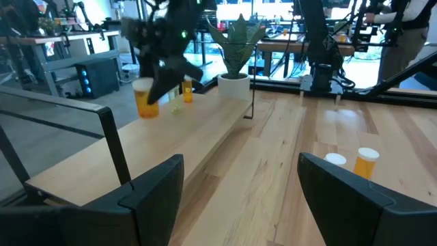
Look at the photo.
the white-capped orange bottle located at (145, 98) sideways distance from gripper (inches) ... left: 6
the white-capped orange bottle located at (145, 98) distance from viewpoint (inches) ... 16
